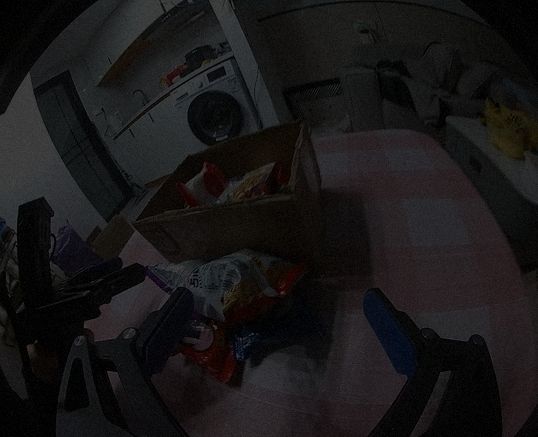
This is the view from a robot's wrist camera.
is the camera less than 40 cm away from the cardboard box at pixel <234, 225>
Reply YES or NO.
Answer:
YES
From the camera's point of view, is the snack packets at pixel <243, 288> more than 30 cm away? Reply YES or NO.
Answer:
NO
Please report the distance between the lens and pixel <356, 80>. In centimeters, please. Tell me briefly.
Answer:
Estimated at 101 cm.
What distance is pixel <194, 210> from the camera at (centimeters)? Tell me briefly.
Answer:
Estimated at 18 cm.
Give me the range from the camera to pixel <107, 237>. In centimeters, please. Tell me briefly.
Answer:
Roughly 115 cm from the viewpoint.
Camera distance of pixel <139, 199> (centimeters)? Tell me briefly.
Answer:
241 cm or so.
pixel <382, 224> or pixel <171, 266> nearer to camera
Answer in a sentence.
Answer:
Pixel <171, 266> is closer to the camera.
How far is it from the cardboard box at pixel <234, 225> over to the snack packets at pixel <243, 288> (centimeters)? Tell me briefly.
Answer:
6 cm
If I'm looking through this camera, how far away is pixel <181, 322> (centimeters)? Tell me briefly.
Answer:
9 cm, roughly.
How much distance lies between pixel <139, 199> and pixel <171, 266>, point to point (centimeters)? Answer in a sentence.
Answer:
That's roughly 290 cm.
